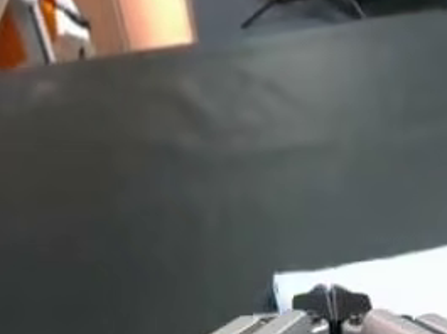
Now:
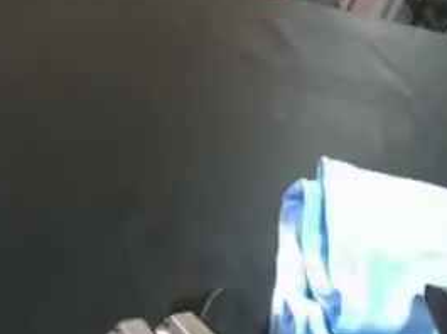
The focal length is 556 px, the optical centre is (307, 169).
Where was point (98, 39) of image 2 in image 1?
[10, 193]
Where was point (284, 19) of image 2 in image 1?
[185, 79]
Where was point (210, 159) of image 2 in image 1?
[158, 294]
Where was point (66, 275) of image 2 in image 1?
out of view
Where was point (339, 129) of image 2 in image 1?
[271, 196]
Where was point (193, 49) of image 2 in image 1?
[105, 161]
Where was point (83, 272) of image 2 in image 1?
out of view
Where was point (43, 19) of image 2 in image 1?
out of view
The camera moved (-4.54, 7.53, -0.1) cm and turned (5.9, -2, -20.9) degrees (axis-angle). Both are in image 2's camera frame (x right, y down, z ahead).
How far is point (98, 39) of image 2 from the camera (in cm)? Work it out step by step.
Match in image 1: (10, 193)
Lens distortion: small
With the camera's turn undone = (10, 193) rotated by (-5.9, 2, 20.9) degrees = (35, 146)
Disparity in y = 146 - 39 = 107 px
Pixels from centre = 146 - 169 = -23 px
Depth = (focal length * move down - pixels from centre * move ahead) / disparity = (556 * 7.53 - (-23) * (-0.1)) / 107 = (4186.68 - 2.3) / 107 = 4184.38 / 107 = 39.1 cm
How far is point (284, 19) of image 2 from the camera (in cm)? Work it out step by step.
Match in image 1: (185, 79)
Lens distortion: small
With the camera's turn undone = (185, 79) rotated by (-5.9, 2, 20.9) degrees = (235, 103)
Disparity in y = 103 - 19 = 84 px
Pixels from centre = 103 - 169 = -66 px
Depth = (focal length * move down - pixels from centre * move ahead) / disparity = (556 * 7.53 - (-66) * (-0.1)) / 84 = (4186.68 - 6.6) / 84 = 4180.08 / 84 = 49.8 cm
